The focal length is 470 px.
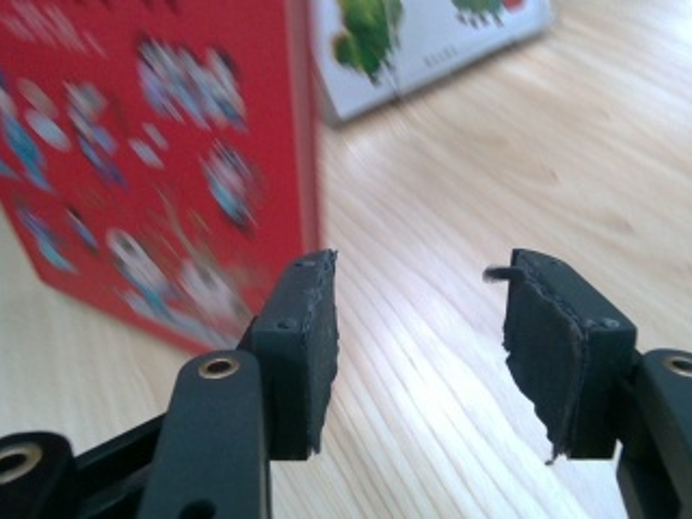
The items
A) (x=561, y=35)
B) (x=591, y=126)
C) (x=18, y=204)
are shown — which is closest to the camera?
(x=18, y=204)

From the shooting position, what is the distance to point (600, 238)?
8.84 inches

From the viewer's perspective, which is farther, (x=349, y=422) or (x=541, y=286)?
(x=349, y=422)

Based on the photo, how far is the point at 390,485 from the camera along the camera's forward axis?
0.177 metres

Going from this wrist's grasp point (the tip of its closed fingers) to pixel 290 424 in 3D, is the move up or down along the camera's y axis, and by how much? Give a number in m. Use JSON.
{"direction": "down", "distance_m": 0.020}

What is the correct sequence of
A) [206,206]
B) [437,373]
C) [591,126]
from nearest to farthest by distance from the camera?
[206,206] → [437,373] → [591,126]

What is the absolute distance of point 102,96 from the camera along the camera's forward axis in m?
0.178

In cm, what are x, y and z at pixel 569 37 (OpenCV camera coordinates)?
(16.7, -16.6, 33.7)

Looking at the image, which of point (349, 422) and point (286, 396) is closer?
point (286, 396)

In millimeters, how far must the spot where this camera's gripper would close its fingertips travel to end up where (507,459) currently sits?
103

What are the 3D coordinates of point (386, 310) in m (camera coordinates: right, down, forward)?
(0.019, 0.024, 0.225)

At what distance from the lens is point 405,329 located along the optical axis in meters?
0.217

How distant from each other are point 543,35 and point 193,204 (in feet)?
0.994

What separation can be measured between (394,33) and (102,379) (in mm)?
261

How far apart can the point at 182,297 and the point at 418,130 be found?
0.179m

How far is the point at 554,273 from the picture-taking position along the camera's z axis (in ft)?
0.281

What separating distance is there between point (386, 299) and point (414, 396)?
5.1 cm

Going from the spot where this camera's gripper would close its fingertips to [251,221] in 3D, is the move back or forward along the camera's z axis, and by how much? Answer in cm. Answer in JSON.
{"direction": "forward", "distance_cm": 6.0}

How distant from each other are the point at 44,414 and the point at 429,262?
0.640ft

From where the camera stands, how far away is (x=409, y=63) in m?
0.311

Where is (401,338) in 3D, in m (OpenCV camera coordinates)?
(0.025, 0.036, 0.214)

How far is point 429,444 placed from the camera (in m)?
0.183

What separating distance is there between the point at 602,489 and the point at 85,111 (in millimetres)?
237

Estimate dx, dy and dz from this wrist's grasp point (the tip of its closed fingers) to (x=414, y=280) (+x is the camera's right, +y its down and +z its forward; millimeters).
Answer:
(16, 4, 121)

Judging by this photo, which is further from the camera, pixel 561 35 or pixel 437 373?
pixel 561 35

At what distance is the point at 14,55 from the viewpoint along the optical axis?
188 millimetres

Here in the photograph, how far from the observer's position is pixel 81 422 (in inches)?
8.73
